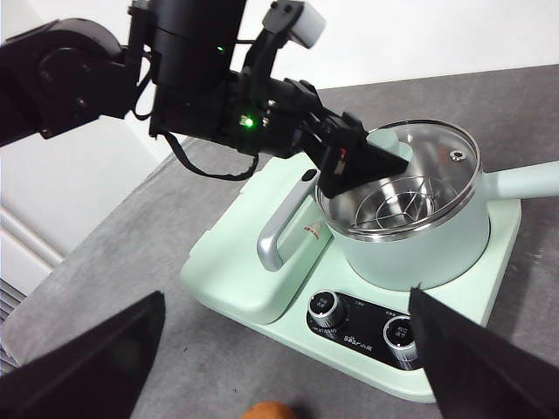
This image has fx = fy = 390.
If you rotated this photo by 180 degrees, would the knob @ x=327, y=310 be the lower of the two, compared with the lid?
No

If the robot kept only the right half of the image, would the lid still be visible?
Yes

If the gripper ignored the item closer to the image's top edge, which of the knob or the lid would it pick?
The knob

